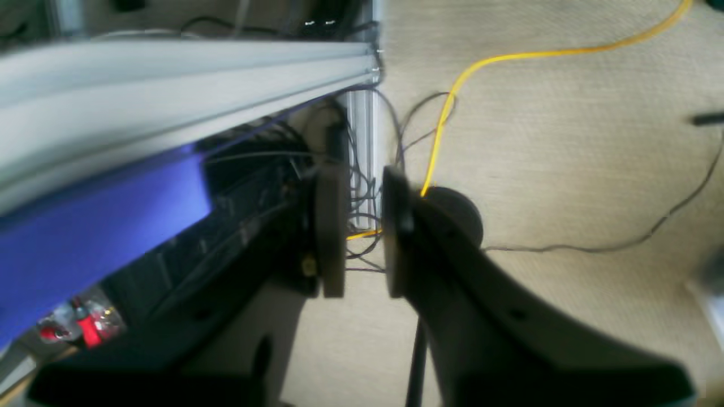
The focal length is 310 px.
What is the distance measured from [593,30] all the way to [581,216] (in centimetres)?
32.4

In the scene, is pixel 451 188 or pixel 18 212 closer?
pixel 18 212

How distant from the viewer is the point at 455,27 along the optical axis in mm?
531

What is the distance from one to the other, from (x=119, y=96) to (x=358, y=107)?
1.625 ft

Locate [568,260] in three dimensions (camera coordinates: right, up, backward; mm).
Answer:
(426, -117, -640)

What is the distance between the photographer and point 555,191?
59.4cm

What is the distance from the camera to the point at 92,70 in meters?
0.135

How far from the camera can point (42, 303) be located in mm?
122

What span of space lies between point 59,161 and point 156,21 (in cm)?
72.0

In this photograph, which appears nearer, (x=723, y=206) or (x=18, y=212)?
(x=18, y=212)

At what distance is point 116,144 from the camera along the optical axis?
5.93 inches

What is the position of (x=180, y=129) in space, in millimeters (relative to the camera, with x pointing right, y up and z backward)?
(-108, 44, -183)

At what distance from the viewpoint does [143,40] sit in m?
0.155

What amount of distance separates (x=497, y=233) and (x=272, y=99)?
0.559 meters

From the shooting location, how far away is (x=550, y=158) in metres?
0.573

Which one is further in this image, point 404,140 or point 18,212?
point 404,140

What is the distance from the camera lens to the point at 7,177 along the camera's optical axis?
11.5 centimetres

